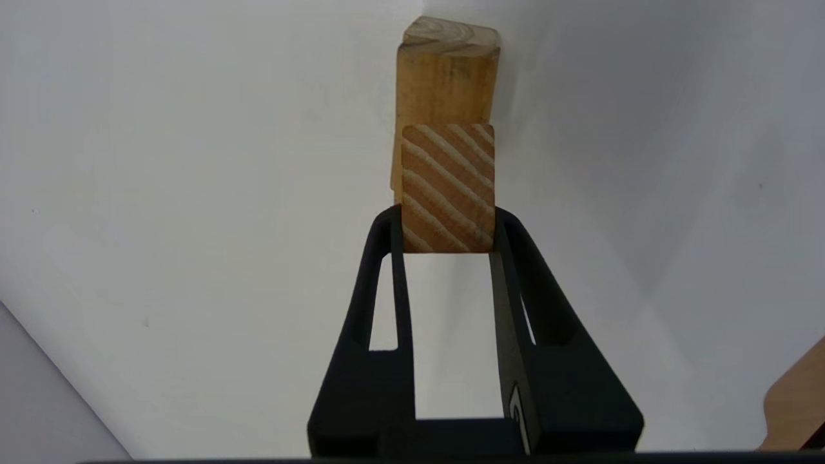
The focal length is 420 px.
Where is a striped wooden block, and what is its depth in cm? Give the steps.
Location: (448, 150)
Endpoints: (447, 124), (447, 252)
Size in the image = 252 - 124 = 128 px
Real size ~ 3.3 cm
Distance = focal length * real size / size in the image = 420 * 3.3 / 128 = 10.8 cm
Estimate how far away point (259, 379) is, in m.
0.345
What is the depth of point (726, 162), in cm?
15.6
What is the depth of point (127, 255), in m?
0.280
